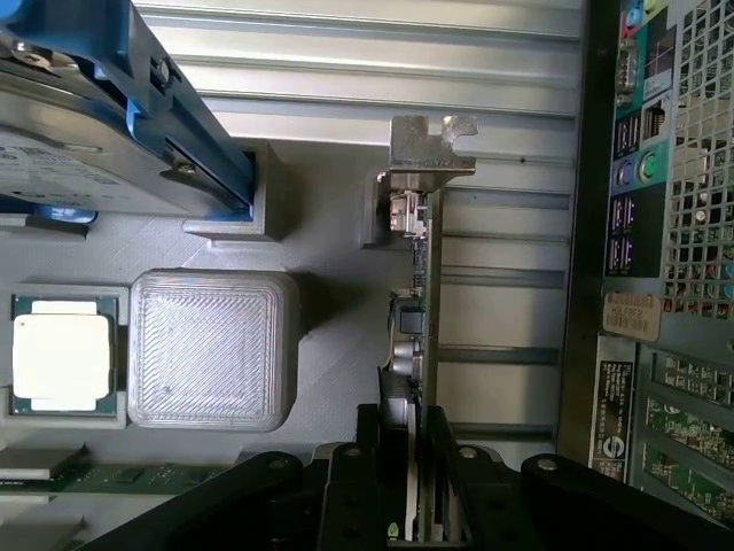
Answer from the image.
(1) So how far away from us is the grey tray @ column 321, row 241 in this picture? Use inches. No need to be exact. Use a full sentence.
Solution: The distance from the camera to the grey tray @ column 321, row 241 is 9 inches.
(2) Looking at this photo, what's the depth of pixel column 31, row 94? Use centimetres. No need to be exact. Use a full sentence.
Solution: From the viewpoint of this photo, pixel column 31, row 94 is 8 centimetres away.
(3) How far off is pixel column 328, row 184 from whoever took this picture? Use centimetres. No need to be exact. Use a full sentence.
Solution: Looking through the camera, pixel column 328, row 184 is about 22 centimetres away.
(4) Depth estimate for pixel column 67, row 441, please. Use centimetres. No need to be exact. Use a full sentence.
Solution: Seen from the camera, pixel column 67, row 441 lies at a depth of 21 centimetres.
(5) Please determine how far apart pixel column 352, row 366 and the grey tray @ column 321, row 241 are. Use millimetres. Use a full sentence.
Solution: The segment joining pixel column 352, row 366 and the grey tray @ column 321, row 241 has a length of 63 millimetres.
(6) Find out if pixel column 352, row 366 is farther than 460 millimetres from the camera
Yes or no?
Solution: No.
